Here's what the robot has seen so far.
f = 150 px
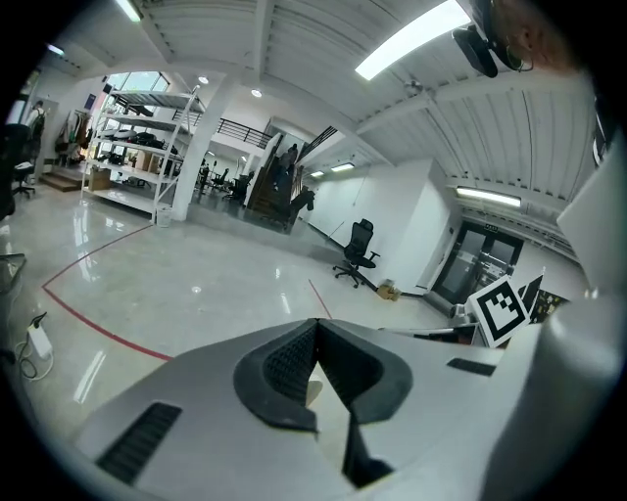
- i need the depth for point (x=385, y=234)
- ~2.74 meters.
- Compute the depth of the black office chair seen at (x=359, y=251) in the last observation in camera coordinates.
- ~2.74 meters.
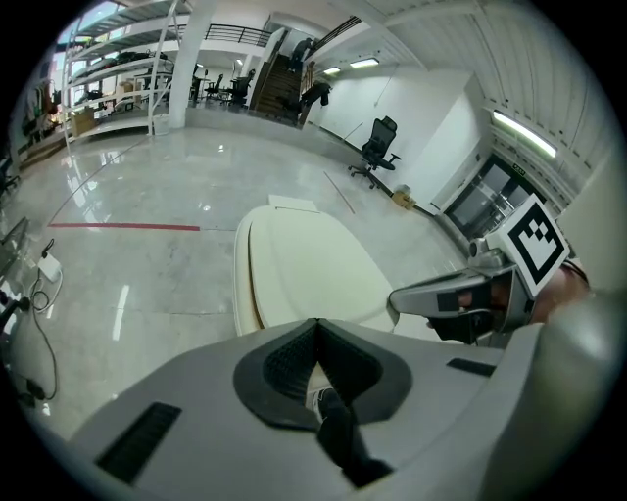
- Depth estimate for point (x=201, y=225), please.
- ~0.60 meters.
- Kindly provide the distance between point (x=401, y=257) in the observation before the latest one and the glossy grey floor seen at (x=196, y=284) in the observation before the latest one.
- ~3.04 meters.
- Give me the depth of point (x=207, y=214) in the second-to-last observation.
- ~2.18 meters.
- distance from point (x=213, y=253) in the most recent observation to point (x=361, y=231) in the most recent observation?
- ~1.00 meters.
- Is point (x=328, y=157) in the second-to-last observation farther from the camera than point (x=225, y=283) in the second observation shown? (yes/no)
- Yes.
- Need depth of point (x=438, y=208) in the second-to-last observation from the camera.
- ~2.51 meters.
